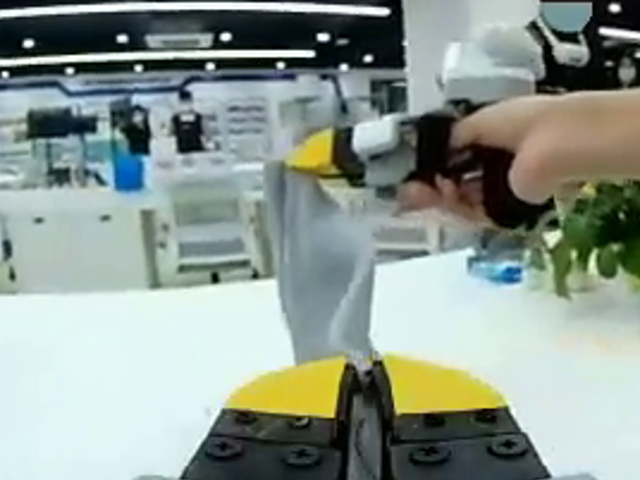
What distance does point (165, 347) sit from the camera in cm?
85.5

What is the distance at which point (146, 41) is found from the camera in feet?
16.385

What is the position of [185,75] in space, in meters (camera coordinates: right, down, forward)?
(-1.485, -1.699, 5.105)

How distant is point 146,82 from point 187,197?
114.83 inches

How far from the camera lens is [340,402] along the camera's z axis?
9.6 cm

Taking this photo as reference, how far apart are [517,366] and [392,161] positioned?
1.628 feet

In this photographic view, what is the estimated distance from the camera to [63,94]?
5052mm

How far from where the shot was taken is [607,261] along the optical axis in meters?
0.763

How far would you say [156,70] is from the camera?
16.901 ft

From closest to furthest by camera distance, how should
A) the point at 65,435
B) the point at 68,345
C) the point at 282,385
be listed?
the point at 282,385 < the point at 65,435 < the point at 68,345

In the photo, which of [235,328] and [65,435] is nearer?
[65,435]

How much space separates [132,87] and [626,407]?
555.4cm

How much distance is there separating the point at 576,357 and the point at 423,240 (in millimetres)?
2287

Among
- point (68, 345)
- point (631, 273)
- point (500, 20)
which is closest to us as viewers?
point (631, 273)

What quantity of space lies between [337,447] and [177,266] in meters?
2.893

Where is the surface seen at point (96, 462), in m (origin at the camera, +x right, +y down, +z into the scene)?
(-0.261, 0.269, 0.510)

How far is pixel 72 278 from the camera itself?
2643 millimetres

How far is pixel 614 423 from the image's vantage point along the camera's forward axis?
19.71 inches

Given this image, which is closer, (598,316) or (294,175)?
(294,175)

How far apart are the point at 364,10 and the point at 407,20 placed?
733mm

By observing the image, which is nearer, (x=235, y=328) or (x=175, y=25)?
(x=235, y=328)

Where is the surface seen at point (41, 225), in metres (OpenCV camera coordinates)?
(-1.584, -0.002, 2.582)

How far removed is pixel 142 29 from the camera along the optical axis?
492.5cm
